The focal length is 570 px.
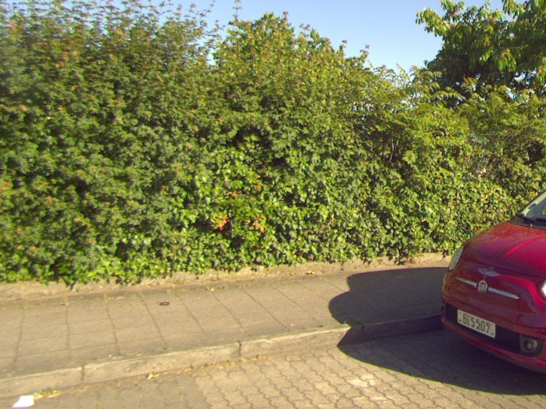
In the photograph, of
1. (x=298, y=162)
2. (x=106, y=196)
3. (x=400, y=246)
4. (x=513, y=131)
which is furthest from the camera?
(x=513, y=131)

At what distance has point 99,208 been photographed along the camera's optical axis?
5.78m

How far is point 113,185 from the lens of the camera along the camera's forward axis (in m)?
5.78

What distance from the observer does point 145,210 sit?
19.5ft

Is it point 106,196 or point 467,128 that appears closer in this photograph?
point 106,196

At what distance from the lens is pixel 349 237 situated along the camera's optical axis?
6.78m

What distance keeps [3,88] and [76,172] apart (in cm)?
91

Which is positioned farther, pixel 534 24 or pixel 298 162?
pixel 534 24

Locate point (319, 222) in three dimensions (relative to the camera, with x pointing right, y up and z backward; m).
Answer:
(0.54, -0.20, -6.59)

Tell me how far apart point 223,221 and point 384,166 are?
2.12m

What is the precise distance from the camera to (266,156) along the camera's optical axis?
639 cm

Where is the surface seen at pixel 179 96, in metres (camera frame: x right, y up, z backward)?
(-0.90, 1.03, -5.96)

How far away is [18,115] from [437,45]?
757cm

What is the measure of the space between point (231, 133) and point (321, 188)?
114cm

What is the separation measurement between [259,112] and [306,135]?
0.65m

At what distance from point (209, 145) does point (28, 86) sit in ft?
5.54

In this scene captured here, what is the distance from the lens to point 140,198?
592 centimetres

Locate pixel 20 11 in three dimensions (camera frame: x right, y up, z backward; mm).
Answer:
(-2191, 1663, -5554)

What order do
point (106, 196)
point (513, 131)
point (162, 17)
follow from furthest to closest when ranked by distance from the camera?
1. point (513, 131)
2. point (162, 17)
3. point (106, 196)

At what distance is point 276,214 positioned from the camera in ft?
21.0

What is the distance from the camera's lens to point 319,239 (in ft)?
21.8

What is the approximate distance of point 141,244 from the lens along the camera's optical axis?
611cm
